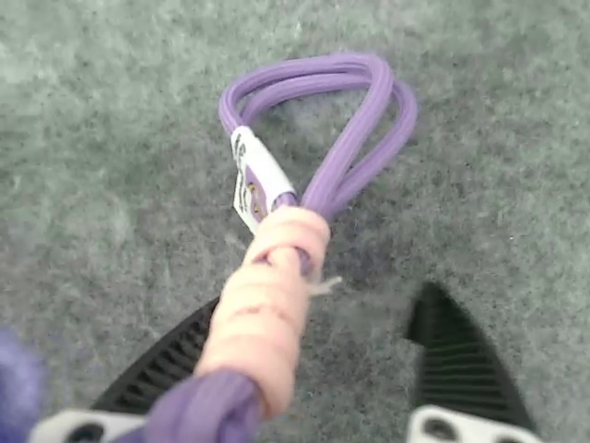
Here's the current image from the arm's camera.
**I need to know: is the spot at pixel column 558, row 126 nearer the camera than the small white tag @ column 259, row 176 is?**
No

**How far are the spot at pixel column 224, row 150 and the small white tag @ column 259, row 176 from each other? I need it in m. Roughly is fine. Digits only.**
0.04

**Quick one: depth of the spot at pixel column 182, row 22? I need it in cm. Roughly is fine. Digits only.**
15

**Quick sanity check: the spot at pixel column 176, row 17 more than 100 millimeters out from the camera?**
Yes

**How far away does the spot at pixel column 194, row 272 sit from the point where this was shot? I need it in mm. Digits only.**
136

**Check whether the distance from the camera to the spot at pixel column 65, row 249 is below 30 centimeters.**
Yes

